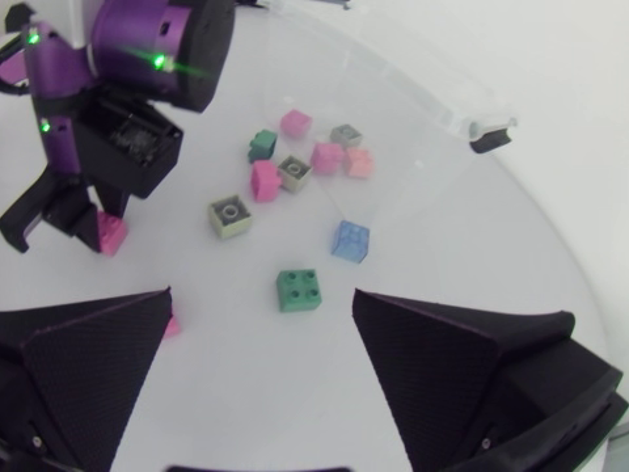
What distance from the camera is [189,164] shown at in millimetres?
309

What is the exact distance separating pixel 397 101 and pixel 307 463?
281 mm

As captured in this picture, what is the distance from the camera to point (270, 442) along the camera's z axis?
18.5 centimetres

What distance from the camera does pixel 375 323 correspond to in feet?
0.30

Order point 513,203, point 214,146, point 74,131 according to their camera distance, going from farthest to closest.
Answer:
1. point 513,203
2. point 214,146
3. point 74,131

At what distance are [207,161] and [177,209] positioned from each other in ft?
0.25

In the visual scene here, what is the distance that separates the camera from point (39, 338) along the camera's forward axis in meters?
0.03

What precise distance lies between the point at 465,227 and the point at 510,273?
102 mm

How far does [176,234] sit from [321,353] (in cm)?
17.0

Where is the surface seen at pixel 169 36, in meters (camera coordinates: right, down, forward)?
(-0.058, -0.085, 0.094)

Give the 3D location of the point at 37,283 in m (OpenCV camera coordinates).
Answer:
(-0.247, 0.049, 0.181)

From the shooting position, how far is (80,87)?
104 mm

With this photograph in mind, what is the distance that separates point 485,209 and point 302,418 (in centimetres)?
41.2

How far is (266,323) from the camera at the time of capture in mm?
239

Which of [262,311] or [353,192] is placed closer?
[262,311]

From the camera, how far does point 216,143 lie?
0.34 meters

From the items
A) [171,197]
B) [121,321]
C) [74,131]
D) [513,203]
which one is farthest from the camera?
[513,203]

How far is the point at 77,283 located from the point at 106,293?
3.2 cm

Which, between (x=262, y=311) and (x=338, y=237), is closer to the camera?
(x=262, y=311)

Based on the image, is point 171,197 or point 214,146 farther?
point 214,146

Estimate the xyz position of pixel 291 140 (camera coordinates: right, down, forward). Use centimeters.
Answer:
(-2.7, -12.0, 36.3)

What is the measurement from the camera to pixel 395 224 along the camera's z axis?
34.5cm

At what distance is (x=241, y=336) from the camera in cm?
22.7
